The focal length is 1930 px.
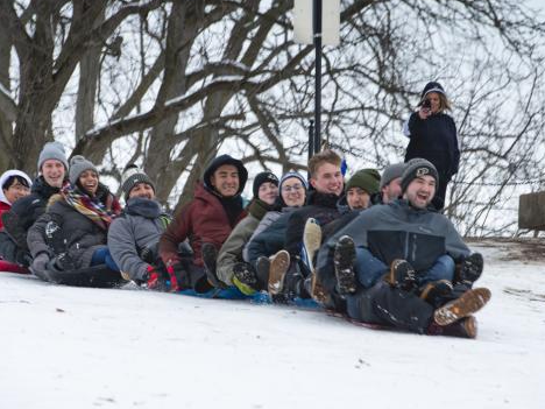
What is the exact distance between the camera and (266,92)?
3034 centimetres

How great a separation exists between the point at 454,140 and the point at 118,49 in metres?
11.2

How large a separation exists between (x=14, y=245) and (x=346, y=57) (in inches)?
541

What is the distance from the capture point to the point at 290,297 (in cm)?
1354

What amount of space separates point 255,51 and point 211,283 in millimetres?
18851

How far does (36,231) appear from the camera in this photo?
15.4m

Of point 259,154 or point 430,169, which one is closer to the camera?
point 430,169

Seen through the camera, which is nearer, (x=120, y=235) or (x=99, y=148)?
(x=120, y=235)

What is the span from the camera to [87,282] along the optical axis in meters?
14.7

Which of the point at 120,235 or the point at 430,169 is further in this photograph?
the point at 120,235

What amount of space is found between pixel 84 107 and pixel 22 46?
11.2 feet

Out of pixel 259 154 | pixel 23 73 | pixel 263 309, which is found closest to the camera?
pixel 263 309

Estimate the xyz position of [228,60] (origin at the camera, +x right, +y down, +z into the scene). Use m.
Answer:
(-0.67, -2.21, 29.55)

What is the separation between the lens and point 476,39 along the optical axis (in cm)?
2869

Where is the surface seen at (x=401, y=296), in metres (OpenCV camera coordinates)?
(0.71, 0.51, 10.71)

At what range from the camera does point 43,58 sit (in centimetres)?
2656

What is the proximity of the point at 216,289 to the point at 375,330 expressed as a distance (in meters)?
3.11

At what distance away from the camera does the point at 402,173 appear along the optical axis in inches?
501

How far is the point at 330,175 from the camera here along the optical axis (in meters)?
13.5

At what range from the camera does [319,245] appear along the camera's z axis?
12449 millimetres

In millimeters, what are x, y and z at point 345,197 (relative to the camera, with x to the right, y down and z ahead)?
(510, -49, 13567)

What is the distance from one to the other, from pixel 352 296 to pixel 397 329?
1.21 ft

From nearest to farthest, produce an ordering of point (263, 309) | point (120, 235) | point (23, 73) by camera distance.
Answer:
1. point (263, 309)
2. point (120, 235)
3. point (23, 73)
